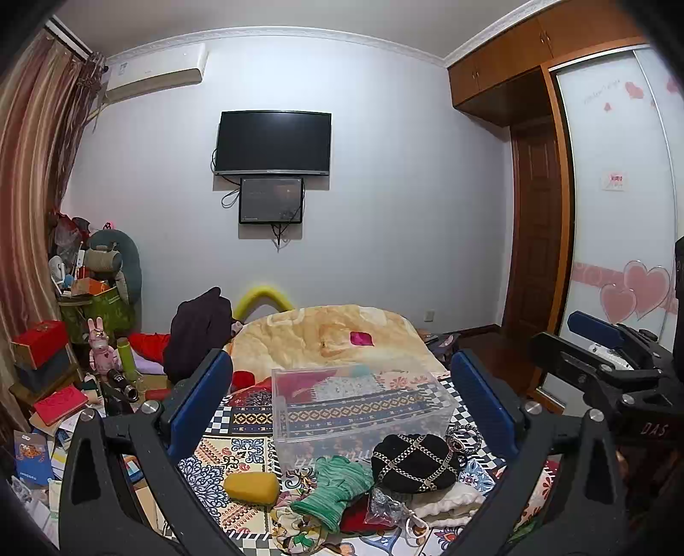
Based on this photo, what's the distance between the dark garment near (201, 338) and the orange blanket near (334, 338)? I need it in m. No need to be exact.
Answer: 0.49 m
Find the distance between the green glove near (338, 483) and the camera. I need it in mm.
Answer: 214 mm
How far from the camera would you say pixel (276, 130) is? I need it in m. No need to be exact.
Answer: 1.44 m
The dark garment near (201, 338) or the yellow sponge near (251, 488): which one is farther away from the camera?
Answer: The dark garment
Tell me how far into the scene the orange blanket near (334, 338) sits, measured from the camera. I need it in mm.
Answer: 921 mm
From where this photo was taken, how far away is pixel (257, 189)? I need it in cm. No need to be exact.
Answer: 148 cm
